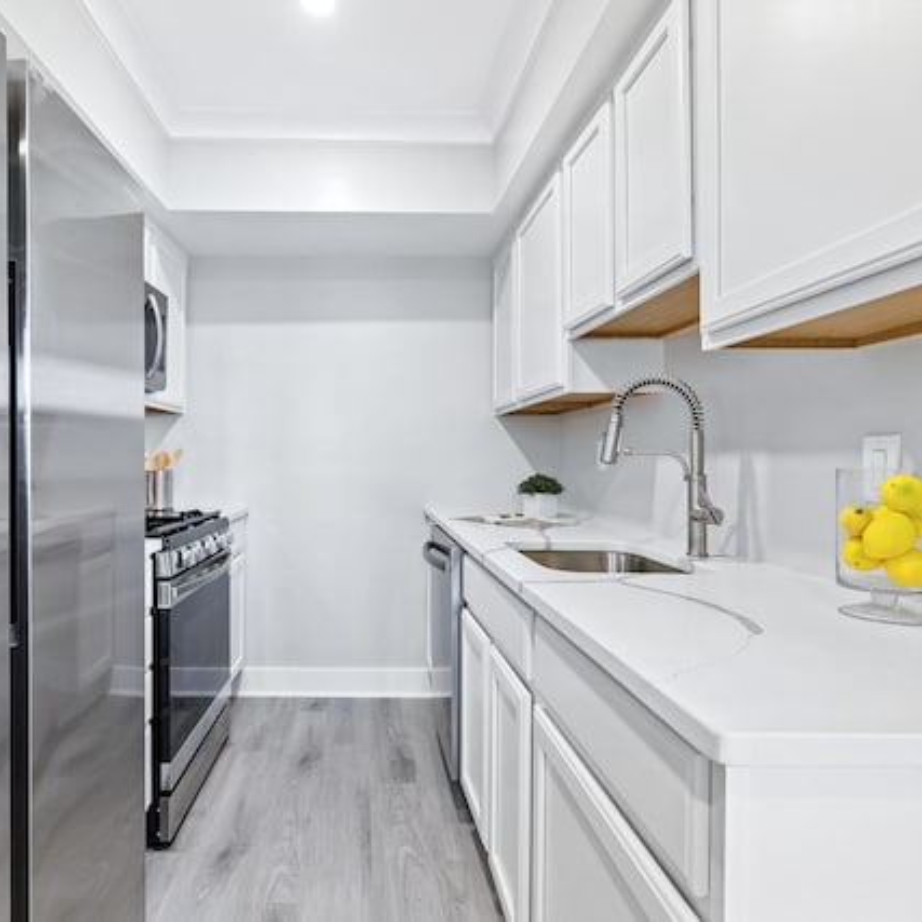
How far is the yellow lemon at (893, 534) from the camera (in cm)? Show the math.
Edges: (861, 535), (918, 535)
Real span: about 8.4 cm
Apparent span = 918 - 861 = 57 px
Focal length: about 710 px
Depth = focal length * real span / apparent span = 710 * 8.4 / 57 = 104.6 cm
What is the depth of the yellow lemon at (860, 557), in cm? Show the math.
Edges: (841, 560), (880, 560)
Real span: about 6.2 cm
Apparent span = 880 - 841 = 39 px
Depth = focal length * real span / apparent span = 710 * 6.2 / 39 = 112.9 cm
